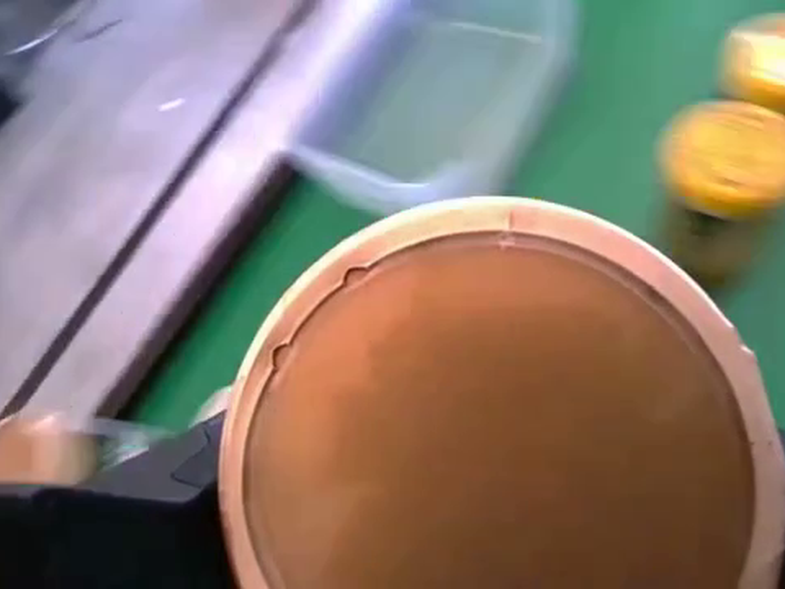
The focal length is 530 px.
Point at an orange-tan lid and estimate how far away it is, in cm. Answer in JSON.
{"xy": [499, 424], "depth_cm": 5.7}
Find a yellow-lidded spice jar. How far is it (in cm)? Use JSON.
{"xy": [740, 157], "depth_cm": 21.6}
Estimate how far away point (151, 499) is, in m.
0.055
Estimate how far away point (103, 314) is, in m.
1.646
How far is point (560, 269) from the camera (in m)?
0.059
